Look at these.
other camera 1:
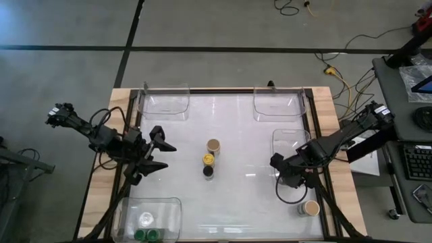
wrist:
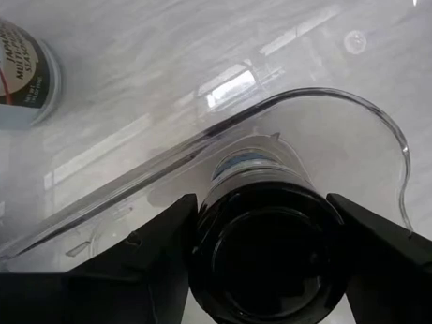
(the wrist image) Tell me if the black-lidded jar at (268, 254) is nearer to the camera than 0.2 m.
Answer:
Yes
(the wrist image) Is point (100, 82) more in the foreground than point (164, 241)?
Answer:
No
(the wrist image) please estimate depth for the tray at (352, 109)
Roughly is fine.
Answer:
0.19 m
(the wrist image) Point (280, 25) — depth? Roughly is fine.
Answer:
0.18 m
